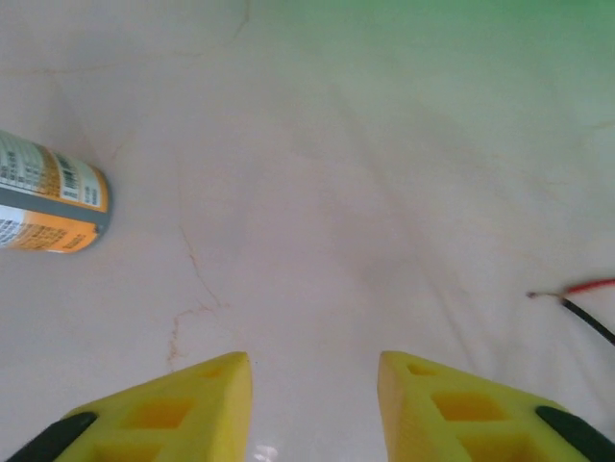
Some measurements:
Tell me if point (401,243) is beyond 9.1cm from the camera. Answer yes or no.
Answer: yes
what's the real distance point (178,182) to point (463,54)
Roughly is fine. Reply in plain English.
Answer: Roughly 16cm in a straight line.
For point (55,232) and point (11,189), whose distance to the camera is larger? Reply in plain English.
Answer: Looks like point (55,232).
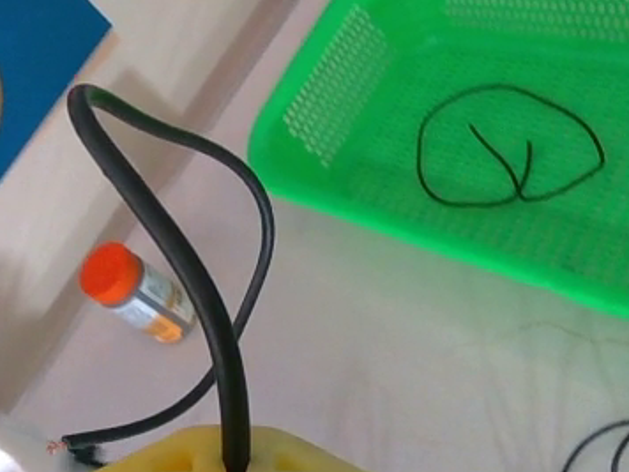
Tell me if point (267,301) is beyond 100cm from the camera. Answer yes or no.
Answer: no
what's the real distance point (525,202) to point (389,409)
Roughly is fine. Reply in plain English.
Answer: Roughly 19cm in a straight line.
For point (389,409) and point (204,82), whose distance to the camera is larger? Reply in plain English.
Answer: Looks like point (204,82).
